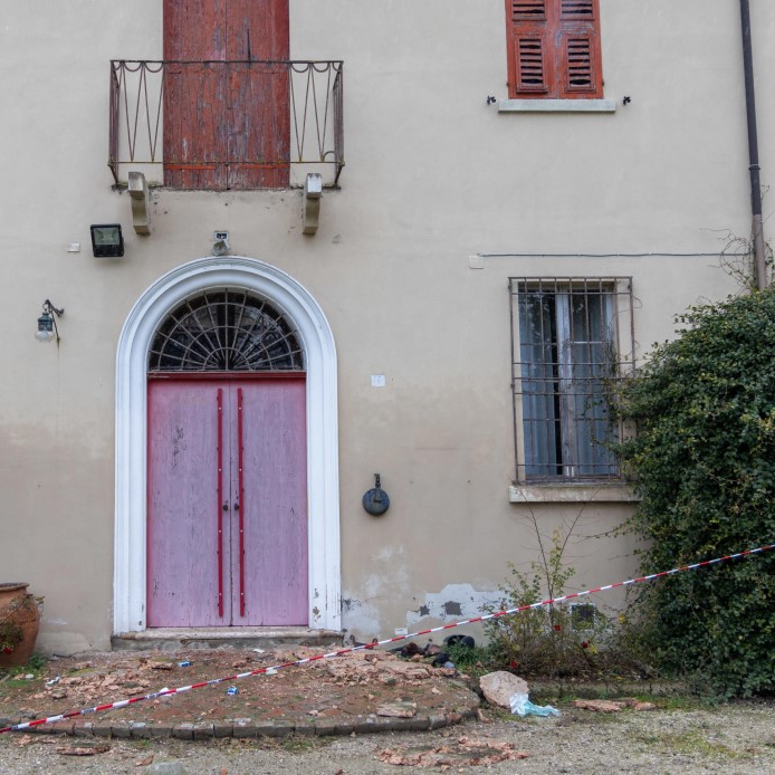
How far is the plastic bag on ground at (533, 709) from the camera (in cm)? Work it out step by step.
Opposite edges: (508, 708), (559, 710)
Physical size ≈ 33.0 cm
Apparent size = √((559 − 508)² + (710 − 708)²) = 51 px
Focal length ≈ 950 px
Distance from the camera = focal length × physical size / apparent size = 950 × 33.0 / 51 = 614.7 cm
